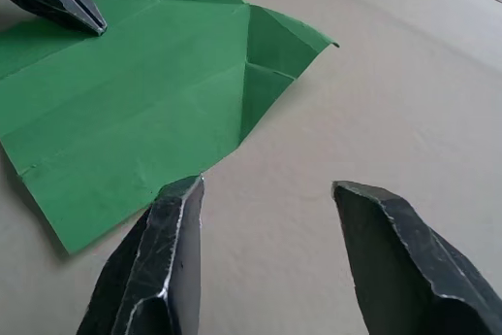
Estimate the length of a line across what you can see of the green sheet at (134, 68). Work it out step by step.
Physical size ≈ 14.0 cm
Edges: (5, 151), (242, 0)
Apparent size = √((242 - 5)² + (151 - 0)²) = 281 px
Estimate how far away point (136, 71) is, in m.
0.19
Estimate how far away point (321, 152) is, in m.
0.15
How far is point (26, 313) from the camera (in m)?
0.12
